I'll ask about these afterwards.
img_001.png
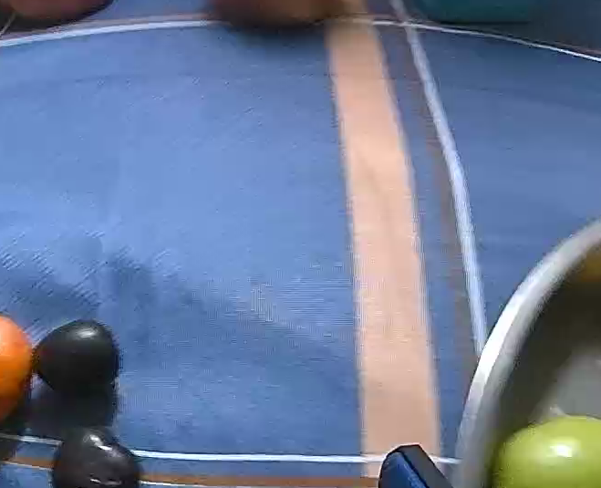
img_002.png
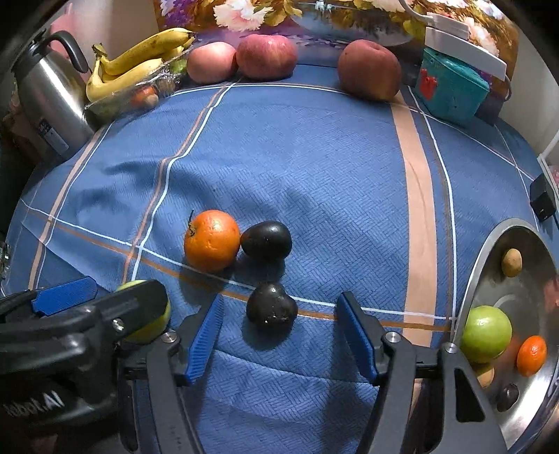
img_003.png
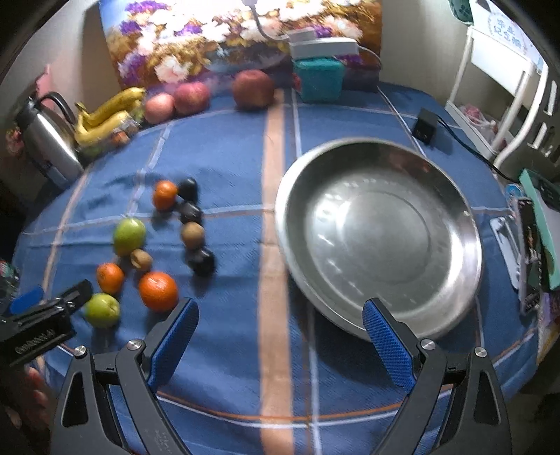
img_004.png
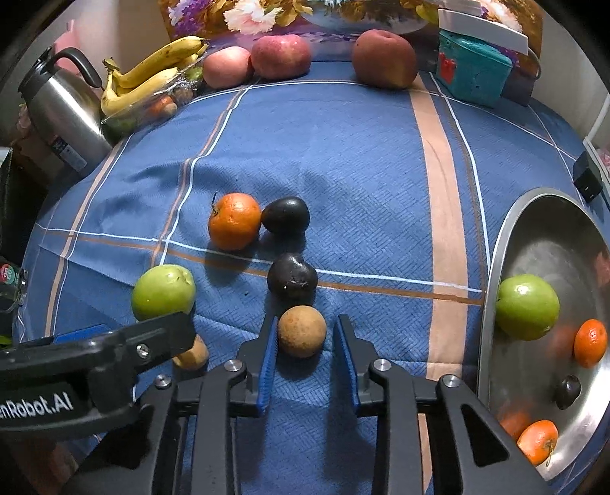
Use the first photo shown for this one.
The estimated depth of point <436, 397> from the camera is 18cm.
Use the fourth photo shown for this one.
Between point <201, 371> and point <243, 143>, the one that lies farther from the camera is point <243, 143>.
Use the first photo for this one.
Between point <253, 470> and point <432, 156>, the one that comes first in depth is point <253, 470>.
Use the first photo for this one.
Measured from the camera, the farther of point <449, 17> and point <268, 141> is point <449, 17>.
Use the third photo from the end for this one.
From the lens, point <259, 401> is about 10cm away.
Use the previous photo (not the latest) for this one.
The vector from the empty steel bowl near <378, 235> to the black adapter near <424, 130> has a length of 23cm.
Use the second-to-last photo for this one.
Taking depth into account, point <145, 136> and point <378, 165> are 43cm apart.
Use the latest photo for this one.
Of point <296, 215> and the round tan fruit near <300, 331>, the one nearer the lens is the round tan fruit near <300, 331>.
